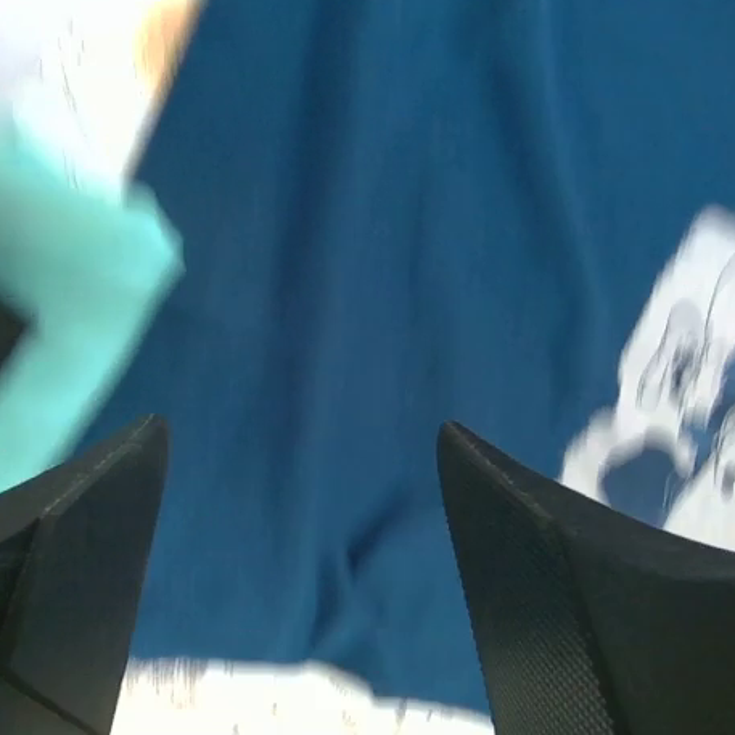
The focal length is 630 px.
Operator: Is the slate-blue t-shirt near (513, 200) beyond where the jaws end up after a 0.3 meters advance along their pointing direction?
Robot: No.
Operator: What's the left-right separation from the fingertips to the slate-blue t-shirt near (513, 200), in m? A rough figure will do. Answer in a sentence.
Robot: The left/right gap between the gripper fingers and the slate-blue t-shirt near (513, 200) measures 0.09 meters to the right.
